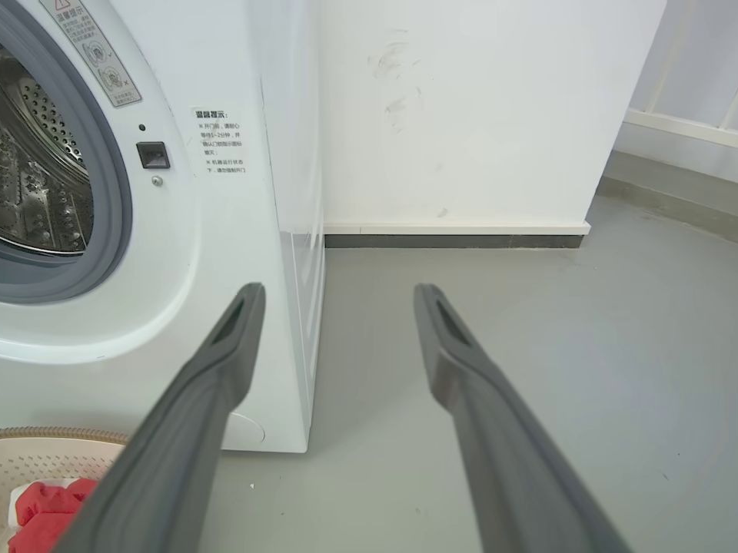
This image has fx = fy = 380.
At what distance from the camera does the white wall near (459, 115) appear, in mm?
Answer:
840 mm.
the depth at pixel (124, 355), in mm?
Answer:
417 mm.
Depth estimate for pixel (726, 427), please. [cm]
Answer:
65.4 cm.
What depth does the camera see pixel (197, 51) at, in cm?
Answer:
23.6 cm.
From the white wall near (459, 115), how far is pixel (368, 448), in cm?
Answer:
69.6 cm.
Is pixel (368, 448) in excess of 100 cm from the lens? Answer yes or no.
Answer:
No.
